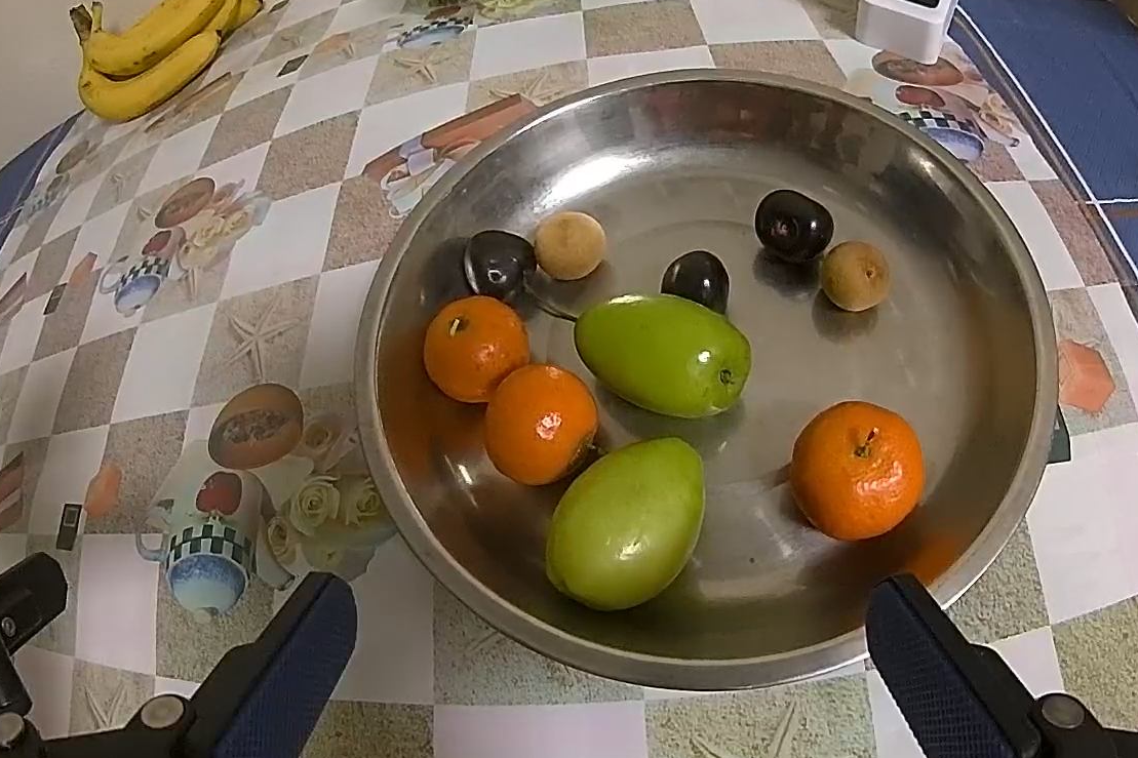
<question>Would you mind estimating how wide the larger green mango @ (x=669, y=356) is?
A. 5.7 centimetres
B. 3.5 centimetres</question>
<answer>B</answer>
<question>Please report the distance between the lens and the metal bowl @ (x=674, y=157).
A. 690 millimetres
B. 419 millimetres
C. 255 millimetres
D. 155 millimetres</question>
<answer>C</answer>
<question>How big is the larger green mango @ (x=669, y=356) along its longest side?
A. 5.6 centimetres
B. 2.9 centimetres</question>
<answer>A</answer>
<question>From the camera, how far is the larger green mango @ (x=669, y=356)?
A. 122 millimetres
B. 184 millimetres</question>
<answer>B</answer>
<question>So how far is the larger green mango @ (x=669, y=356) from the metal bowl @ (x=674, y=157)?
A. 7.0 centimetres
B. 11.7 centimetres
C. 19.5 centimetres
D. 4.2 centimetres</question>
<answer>B</answer>
